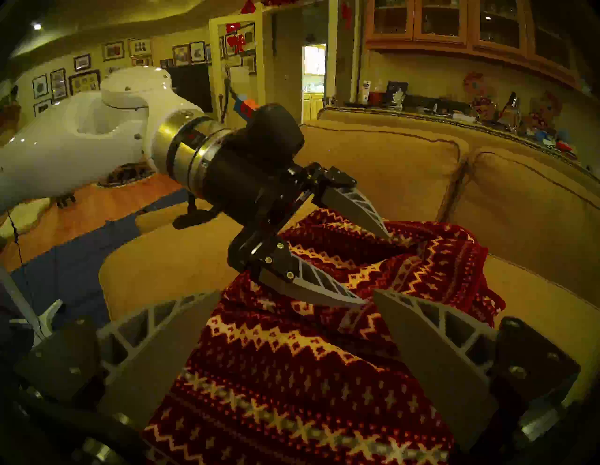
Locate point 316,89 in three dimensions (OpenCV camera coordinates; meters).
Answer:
(0.420, -2.777, 4.291)

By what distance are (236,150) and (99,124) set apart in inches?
6.47

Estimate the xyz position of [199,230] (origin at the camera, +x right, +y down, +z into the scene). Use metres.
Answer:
(-0.256, 0.001, 0.598)

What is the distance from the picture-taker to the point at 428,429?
13.2 cm

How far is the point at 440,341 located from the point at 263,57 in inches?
147.44

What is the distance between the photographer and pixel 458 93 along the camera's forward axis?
162.5cm

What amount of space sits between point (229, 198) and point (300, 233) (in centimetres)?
23.5

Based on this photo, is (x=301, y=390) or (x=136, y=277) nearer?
(x=301, y=390)

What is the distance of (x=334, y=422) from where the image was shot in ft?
0.50

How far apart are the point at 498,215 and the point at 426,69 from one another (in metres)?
1.92

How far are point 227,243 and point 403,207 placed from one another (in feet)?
1.63

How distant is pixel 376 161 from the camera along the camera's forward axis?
0.70 metres

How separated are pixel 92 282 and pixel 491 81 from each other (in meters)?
3.22

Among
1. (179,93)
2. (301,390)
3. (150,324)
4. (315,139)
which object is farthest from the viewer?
(179,93)

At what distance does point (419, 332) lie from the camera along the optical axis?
0.08 metres

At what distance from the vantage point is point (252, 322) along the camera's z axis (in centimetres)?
26.3

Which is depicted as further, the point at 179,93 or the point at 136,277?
the point at 179,93

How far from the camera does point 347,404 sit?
6.20 inches

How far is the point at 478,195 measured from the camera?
54.9cm

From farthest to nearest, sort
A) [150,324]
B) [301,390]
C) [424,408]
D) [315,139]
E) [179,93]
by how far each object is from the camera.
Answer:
[179,93], [315,139], [301,390], [424,408], [150,324]

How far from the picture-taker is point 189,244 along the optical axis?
54.4cm

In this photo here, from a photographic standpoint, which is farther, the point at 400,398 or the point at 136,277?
the point at 136,277

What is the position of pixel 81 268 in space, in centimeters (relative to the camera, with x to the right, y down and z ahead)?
(-154.1, 27.2, 140.0)
